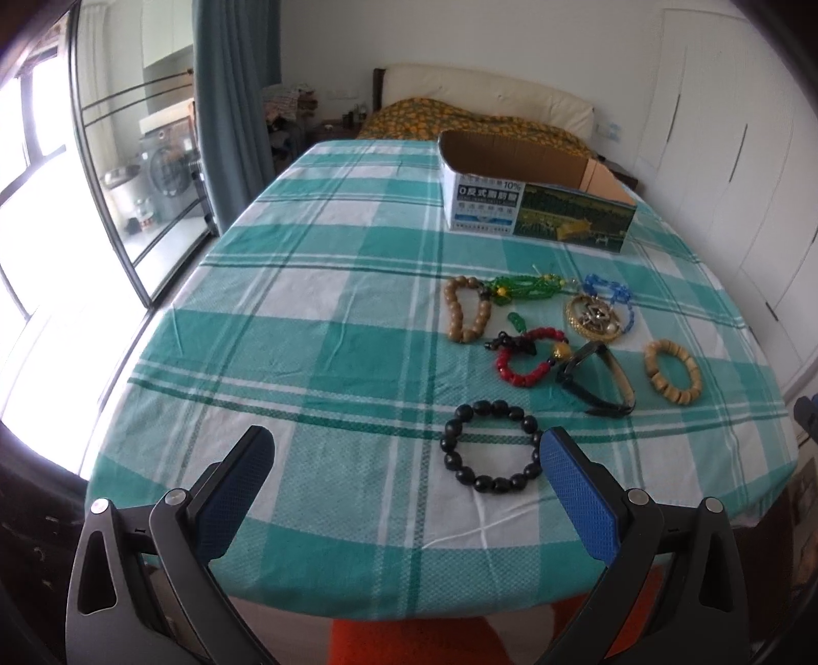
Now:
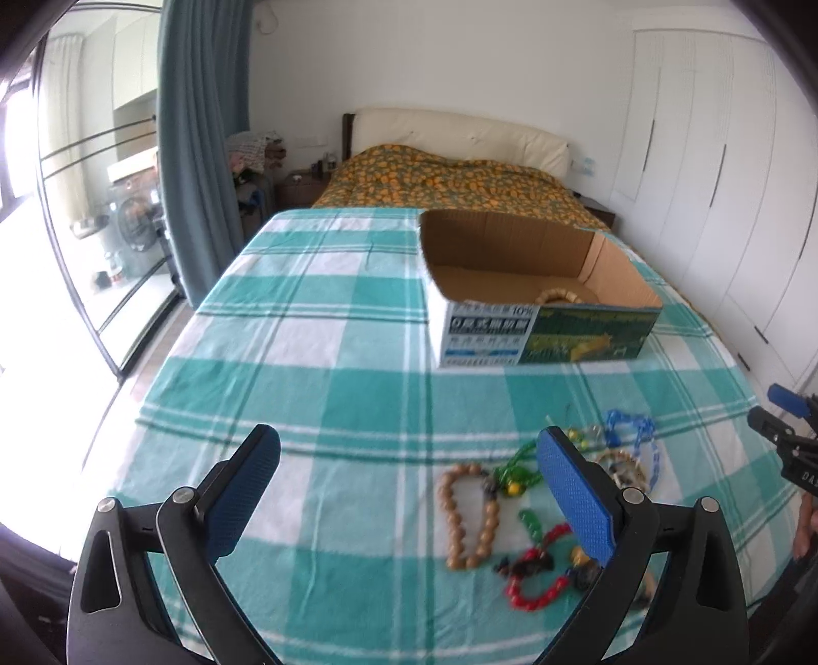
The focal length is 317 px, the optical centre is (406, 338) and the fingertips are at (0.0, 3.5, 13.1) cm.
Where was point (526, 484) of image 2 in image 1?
[512, 294]
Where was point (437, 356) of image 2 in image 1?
[449, 221]
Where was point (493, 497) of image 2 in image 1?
[486, 298]
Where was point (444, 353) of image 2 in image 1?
[453, 216]
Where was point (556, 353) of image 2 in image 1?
[544, 229]
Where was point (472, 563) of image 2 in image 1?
[467, 337]
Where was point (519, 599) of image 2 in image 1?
[507, 372]
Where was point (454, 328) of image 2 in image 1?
[461, 195]
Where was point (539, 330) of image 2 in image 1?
[527, 204]
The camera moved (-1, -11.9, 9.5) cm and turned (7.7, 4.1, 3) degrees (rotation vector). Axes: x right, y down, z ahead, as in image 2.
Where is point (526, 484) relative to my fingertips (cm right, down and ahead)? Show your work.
Match in image 1: (512, 294)
Lens distortion: too large to triangulate
Depth ≈ 20.8 cm
Right of the camera ≈ 9.1 cm
Down from the camera ≈ 11.0 cm
Offset = (right, down, depth) - fingertips = (9.1, 11.0, 20.8) - (0.0, 3.5, 13.1) = (9.1, 7.5, 7.7) cm
If I closed now, would that point be between the fingertips? no
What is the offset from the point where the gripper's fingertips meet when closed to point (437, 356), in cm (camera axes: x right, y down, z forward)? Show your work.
Match in image 1: (449, 221)
Lens distortion: too large to triangulate
Depth ≈ 31.2 cm
Right of the camera ≈ 3.2 cm
Down from the camera ≈ 1.8 cm
Offset = (right, down, depth) - fingertips = (3.2, 1.8, 31.2) - (0.0, 3.5, 13.1) = (3.2, -1.7, 18.1) cm
If I closed now, would that point be between the fingertips? no
